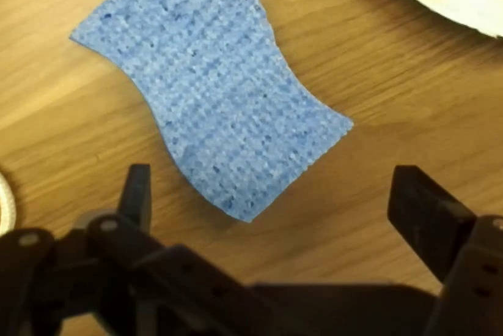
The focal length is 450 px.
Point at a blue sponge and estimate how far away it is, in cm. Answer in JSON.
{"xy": [178, 27], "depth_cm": 18.1}
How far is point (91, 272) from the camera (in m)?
0.112
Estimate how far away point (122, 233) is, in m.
0.112
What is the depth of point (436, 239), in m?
0.131
